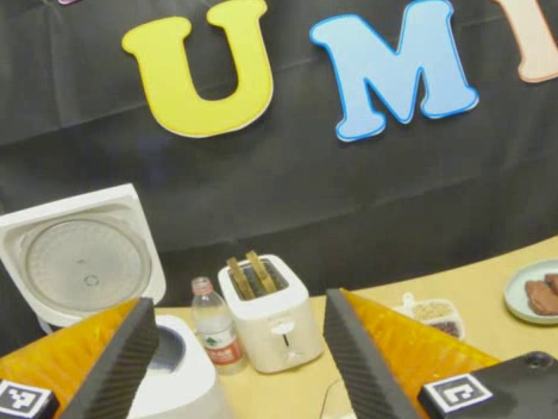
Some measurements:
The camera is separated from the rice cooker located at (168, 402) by 0.372 m.
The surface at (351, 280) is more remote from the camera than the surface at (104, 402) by 0.862 m.
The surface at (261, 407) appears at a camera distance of 0.548 m.
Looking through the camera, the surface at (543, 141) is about 0.800 m away.
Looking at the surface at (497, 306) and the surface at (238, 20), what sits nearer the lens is the surface at (497, 306).
